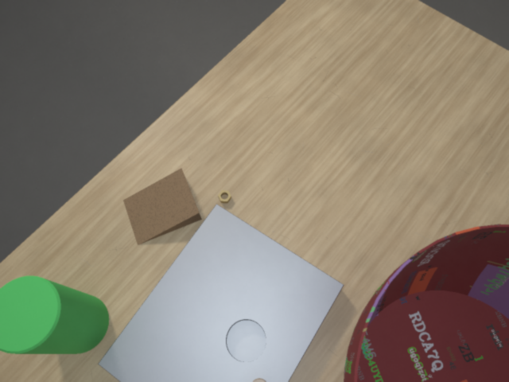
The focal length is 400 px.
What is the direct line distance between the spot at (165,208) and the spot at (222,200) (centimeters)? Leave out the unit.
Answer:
4.7
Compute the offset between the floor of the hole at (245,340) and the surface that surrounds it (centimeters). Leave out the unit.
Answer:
0.9
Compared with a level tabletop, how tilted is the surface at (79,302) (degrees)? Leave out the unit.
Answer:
90
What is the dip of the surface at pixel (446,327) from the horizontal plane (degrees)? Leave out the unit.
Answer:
0
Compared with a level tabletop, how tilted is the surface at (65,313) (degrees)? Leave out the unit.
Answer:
90
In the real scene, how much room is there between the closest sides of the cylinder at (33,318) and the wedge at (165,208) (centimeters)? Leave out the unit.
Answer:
4.9
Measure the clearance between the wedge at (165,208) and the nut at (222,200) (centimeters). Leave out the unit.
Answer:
1.9
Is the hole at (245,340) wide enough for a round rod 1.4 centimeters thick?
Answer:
Yes.
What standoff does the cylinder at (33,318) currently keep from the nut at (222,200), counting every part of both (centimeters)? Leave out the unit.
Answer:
11.9
